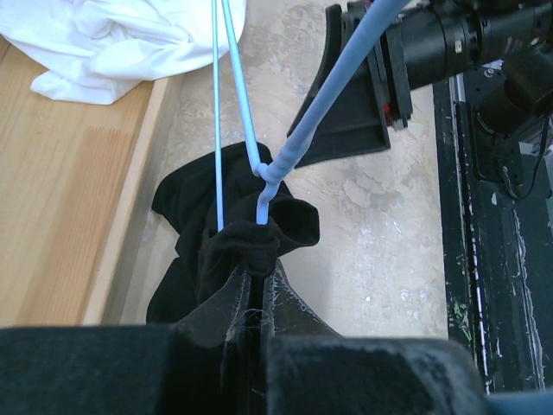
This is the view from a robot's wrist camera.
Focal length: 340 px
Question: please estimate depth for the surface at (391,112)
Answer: 26.3 cm.

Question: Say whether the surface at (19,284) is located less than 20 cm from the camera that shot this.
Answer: No.

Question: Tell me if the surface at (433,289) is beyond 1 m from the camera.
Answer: No.

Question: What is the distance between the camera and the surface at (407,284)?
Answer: 39.9 cm.

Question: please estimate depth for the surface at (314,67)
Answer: 49.4 cm.

